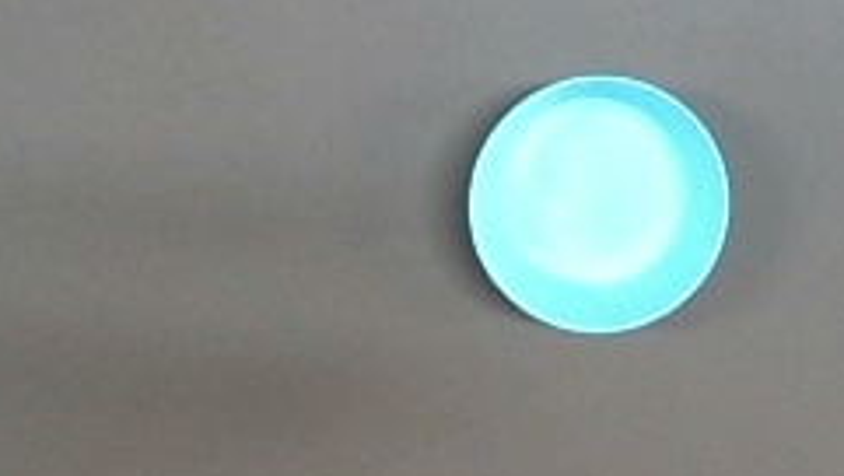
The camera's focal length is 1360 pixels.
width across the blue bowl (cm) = 12.1
